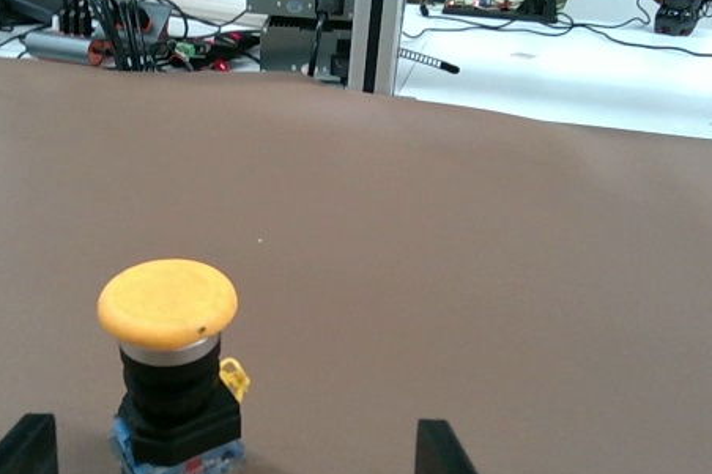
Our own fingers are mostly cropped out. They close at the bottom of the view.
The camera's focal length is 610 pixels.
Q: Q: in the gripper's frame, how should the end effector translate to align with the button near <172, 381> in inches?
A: 0.7 in to the left; 0.7 in up
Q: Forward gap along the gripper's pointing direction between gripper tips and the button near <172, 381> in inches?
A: 0.2 in
